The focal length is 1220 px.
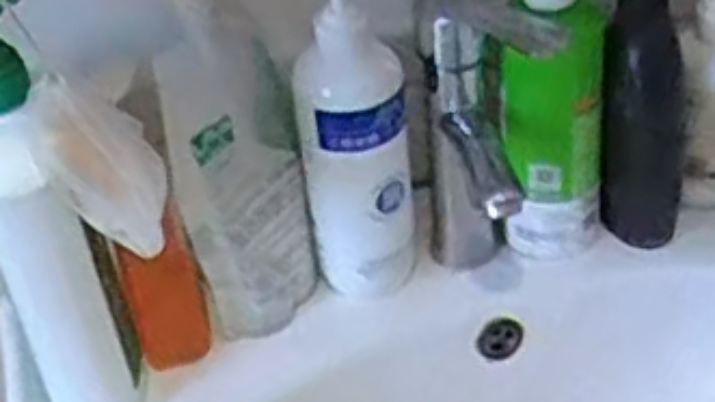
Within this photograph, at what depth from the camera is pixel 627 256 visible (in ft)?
2.691

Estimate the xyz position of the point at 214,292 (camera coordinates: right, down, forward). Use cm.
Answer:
(-8.9, 5.7, 76.2)

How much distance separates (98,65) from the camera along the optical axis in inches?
27.33

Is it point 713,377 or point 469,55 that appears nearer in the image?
point 469,55

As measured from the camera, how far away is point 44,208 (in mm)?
620

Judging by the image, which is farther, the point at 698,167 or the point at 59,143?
the point at 698,167

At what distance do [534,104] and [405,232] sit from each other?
0.387ft

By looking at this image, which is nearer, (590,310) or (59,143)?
(59,143)

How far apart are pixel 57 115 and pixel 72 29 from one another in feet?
0.363

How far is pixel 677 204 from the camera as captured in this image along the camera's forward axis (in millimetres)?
807

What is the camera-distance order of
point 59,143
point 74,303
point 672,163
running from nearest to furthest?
point 59,143 < point 74,303 < point 672,163

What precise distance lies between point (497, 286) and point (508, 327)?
30 millimetres

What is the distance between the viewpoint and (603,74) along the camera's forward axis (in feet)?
2.469

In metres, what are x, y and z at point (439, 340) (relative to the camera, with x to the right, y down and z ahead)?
(0.055, 0.094, 0.821)

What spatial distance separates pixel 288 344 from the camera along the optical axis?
80.2 centimetres

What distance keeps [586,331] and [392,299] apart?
135 mm

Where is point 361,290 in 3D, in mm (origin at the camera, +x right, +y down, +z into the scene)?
(3, 59, 806)

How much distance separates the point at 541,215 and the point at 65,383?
0.320 meters

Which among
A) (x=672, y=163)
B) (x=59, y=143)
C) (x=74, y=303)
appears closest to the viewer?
(x=59, y=143)

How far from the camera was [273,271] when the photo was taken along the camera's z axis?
0.773 m

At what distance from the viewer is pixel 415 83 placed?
77.6 cm

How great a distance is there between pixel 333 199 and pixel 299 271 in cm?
6.1

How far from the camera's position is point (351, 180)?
74.6 cm
